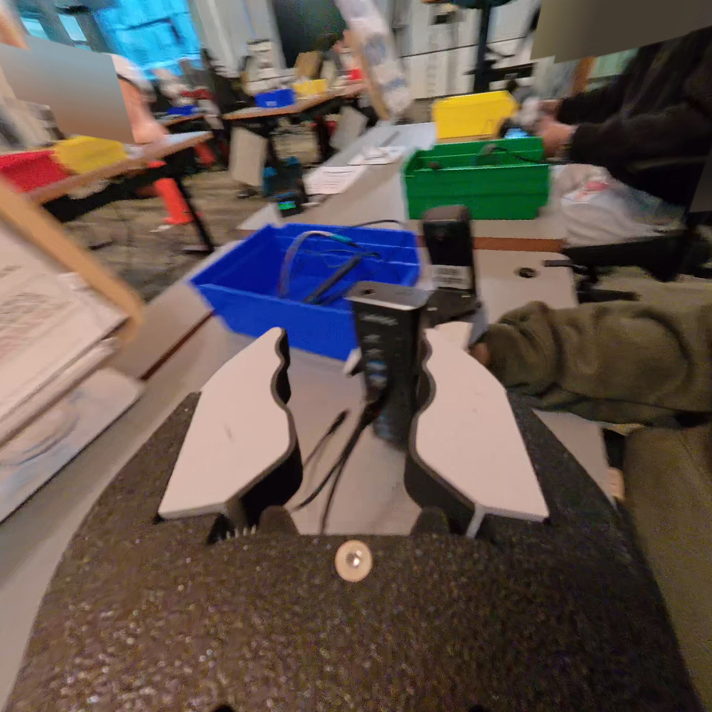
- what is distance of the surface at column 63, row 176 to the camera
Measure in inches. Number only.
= 52.5
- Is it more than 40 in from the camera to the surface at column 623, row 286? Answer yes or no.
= yes
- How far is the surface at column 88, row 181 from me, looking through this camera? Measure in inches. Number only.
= 51.9
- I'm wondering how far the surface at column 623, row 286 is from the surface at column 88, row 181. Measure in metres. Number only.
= 2.474
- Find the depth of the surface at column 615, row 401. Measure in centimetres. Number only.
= 30.4
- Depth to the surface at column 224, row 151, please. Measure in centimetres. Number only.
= 444.3
